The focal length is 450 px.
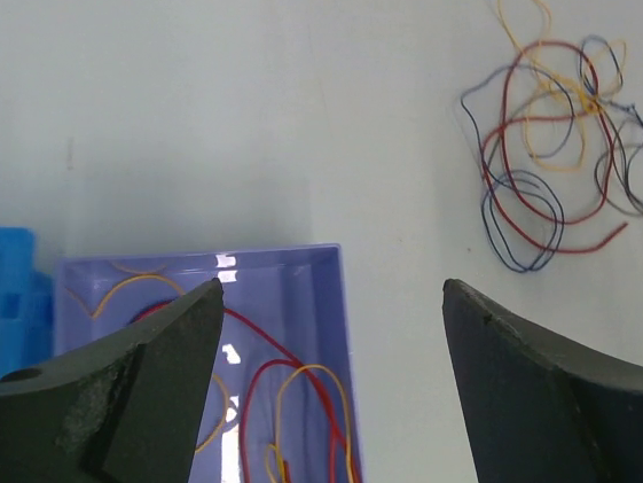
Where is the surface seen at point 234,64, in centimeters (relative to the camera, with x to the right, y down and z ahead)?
(-7.3, -14.9, 37.9)

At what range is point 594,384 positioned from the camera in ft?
0.21

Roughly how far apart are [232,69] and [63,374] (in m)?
0.34

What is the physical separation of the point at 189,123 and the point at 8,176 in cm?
13.0

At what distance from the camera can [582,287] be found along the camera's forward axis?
1.435 feet

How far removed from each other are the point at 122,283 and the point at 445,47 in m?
0.37

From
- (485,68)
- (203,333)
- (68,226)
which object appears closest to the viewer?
(203,333)

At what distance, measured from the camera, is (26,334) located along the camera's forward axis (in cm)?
21.0

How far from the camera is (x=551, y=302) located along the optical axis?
0.42 metres

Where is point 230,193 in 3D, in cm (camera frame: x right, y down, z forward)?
(-7.1, -3.8, 35.6)

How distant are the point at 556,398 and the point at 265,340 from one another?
281 millimetres

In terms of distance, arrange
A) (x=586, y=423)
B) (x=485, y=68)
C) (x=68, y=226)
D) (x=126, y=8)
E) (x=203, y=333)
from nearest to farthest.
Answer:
1. (x=586, y=423)
2. (x=203, y=333)
3. (x=68, y=226)
4. (x=126, y=8)
5. (x=485, y=68)

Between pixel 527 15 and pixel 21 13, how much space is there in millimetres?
493

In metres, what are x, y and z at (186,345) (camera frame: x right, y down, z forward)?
(-0.035, 0.027, 0.116)

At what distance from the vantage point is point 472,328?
0.386ft

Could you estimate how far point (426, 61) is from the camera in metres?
0.44

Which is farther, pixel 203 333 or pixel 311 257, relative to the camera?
pixel 311 257

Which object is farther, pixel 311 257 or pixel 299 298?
pixel 299 298

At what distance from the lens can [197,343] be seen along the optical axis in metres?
0.12

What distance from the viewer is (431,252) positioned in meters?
0.40

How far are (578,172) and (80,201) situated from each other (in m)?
0.47

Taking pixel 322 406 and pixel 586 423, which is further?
pixel 322 406

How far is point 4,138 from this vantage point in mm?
318
